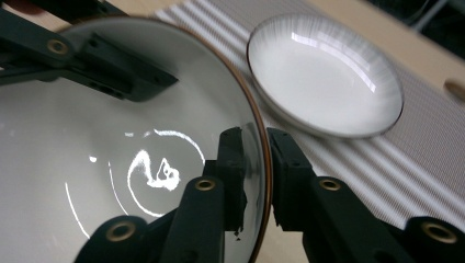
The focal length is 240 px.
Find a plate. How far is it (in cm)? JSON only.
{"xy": [328, 84], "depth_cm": 28.4}
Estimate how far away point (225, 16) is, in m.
0.33
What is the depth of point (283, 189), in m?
0.07
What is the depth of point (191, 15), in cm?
31.6
